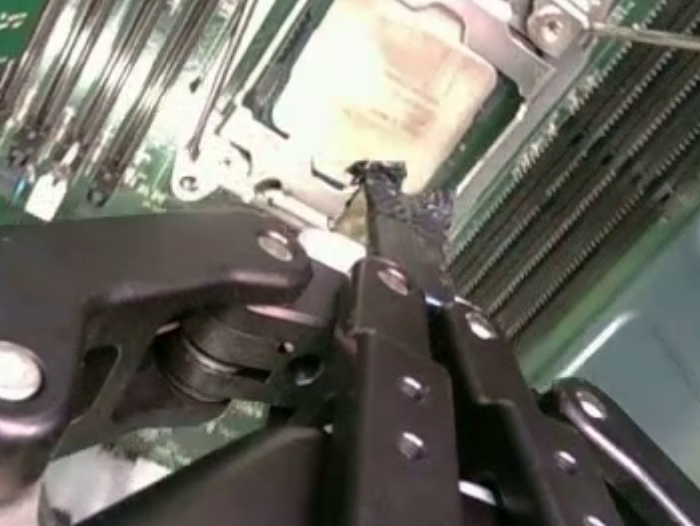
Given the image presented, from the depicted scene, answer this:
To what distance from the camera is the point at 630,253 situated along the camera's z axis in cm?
22.2

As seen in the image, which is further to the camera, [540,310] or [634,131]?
[540,310]

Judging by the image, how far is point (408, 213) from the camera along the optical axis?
0.510 feet

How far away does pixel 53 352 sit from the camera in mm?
74

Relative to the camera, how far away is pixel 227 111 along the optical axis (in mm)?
194

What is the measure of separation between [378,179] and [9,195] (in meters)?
0.091

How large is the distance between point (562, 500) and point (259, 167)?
13.2cm

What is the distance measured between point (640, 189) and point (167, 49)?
4.95 inches

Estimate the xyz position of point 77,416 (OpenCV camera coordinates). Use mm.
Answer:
(-32, 18, 91)

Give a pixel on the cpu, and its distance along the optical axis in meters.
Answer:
[388, 89], 0.189 meters

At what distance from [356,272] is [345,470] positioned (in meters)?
0.049

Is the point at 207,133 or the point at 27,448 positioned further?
the point at 207,133

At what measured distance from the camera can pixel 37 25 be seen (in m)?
0.180

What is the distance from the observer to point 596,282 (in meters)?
0.226

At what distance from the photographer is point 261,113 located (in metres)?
0.194

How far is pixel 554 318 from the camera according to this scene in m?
0.232

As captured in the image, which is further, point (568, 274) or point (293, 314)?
point (568, 274)

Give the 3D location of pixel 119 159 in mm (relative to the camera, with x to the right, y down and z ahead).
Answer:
(-58, -26, 201)
